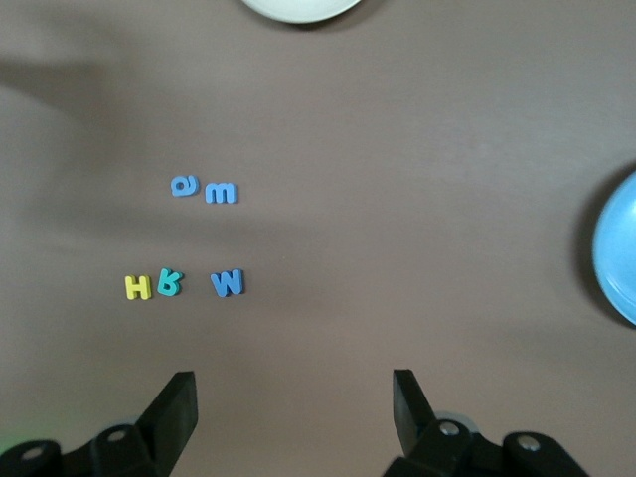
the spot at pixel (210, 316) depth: 499 mm
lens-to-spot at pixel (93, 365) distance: 538 mm
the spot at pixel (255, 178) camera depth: 465 mm
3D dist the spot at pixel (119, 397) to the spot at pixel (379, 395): 363 mm
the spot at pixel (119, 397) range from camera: 539 mm
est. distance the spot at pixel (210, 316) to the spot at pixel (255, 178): 189 mm
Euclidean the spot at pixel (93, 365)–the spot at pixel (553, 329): 599 mm
